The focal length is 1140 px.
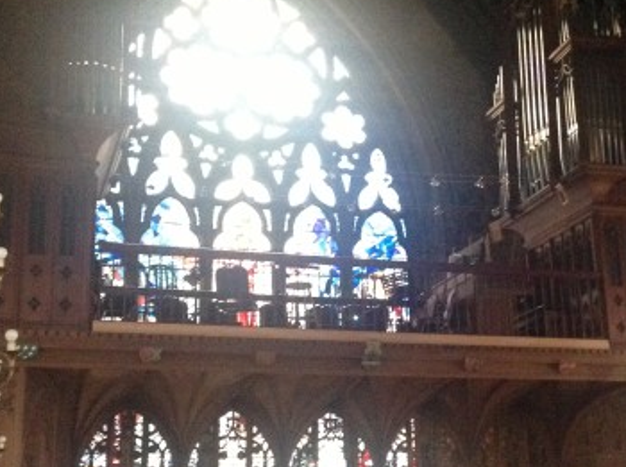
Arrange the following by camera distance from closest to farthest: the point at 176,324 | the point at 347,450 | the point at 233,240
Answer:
the point at 176,324 → the point at 347,450 → the point at 233,240

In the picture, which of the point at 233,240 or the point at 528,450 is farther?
the point at 233,240

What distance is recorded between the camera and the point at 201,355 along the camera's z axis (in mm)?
11386

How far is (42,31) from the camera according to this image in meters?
12.7

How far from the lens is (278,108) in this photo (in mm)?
17294

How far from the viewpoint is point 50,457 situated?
1232cm

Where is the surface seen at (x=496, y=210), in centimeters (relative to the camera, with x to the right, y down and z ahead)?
(245, -31, 1525)

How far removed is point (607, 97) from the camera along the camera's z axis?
1341cm

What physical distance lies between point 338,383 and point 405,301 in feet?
4.43

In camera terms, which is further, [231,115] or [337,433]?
[231,115]

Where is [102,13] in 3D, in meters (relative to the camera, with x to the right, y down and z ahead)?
(-2.36, -2.47, 13.01)

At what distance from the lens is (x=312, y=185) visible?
55.6ft

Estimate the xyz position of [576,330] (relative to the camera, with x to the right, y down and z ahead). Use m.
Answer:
(2.97, 1.09, 12.80)

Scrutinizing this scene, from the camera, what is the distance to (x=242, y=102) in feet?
56.1

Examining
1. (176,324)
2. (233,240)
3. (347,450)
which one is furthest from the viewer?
(233,240)

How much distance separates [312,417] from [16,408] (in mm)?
3685

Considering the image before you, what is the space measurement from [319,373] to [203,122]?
6.12 meters

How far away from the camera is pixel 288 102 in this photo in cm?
1734

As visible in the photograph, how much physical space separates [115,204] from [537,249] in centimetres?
576

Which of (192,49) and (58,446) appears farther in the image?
(192,49)

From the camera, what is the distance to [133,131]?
1604 centimetres

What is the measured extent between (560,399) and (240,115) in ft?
21.3

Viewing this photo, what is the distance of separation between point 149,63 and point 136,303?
19.1 feet
